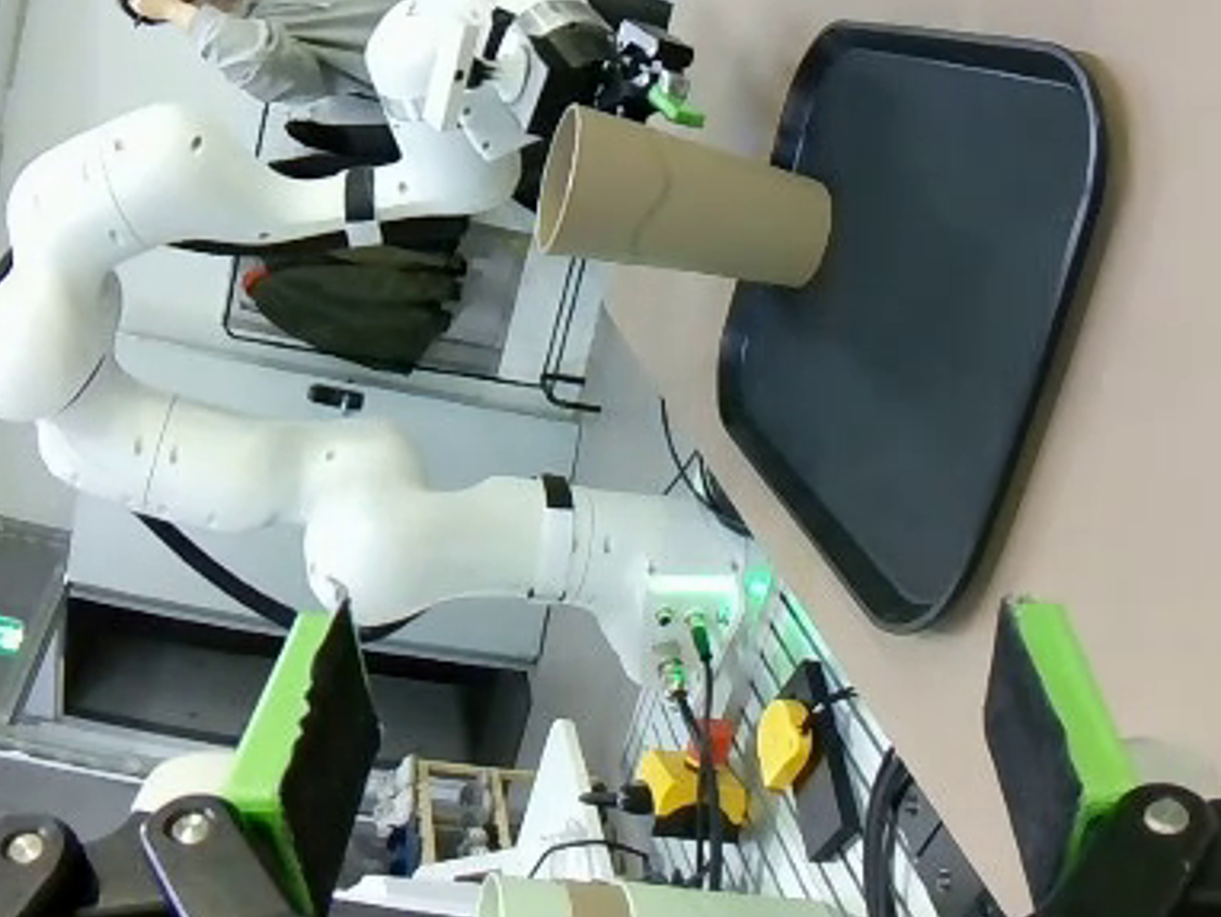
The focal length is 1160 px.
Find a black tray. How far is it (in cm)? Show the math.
Pixel: (886, 381)
Edge pixels: (833, 567), (975, 40)
Apparent span = √((975 - 833)² + (567 - 40)²) = 546 px
Real span ≈ 26.4 cm
Depth = focal length · real span / apparent span = 1160 · 26.4 / 546 = 56.1 cm
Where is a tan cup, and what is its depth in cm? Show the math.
Pixel: (637, 193)
Edge pixels: (677, 267), (695, 141)
Apparent span = √((695 - 677)² + (267 - 141)²) = 127 px
Real span ≈ 7.1 cm
Depth = focal length · real span / apparent span = 1160 · 7.1 / 127 = 64.9 cm
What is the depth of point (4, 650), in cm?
420.5
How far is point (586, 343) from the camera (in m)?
4.751
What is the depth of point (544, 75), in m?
0.746
